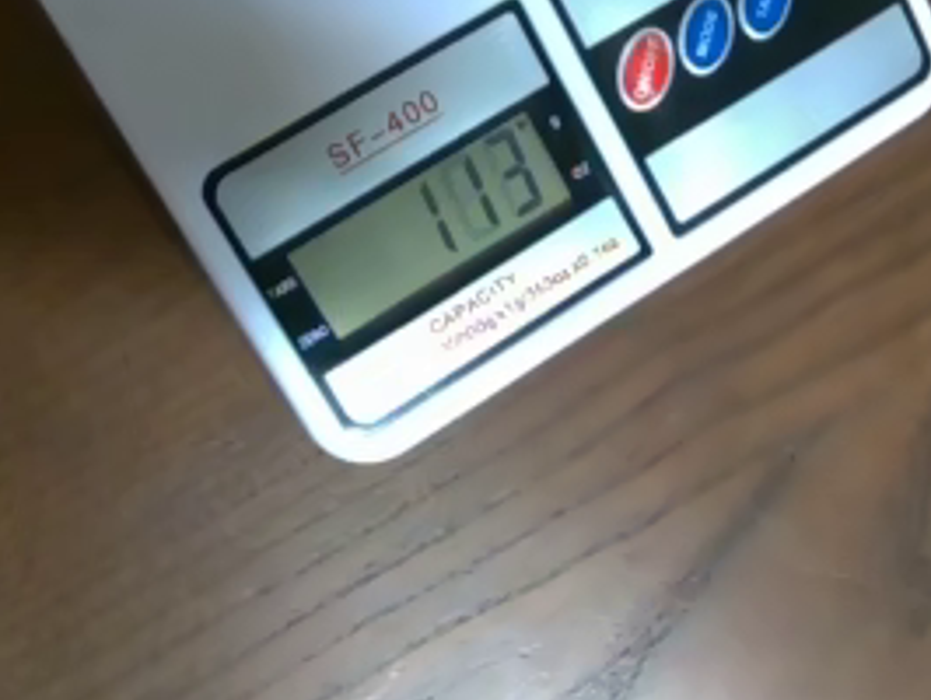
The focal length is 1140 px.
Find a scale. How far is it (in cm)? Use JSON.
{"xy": [495, 43], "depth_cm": 21.0}
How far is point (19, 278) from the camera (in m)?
0.214
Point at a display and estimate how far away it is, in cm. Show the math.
Pixel: (484, 194)
Edge pixels: (312, 293), (548, 156)
Apparent size = √((548 − 312)² + (293 − 156)²) = 273 px
True size ≈ 5.1 cm
Depth = focal length × true size / apparent size = 1140 × 5.1 / 273 = 21.3 cm
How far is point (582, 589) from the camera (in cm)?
23.4
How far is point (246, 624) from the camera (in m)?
0.221
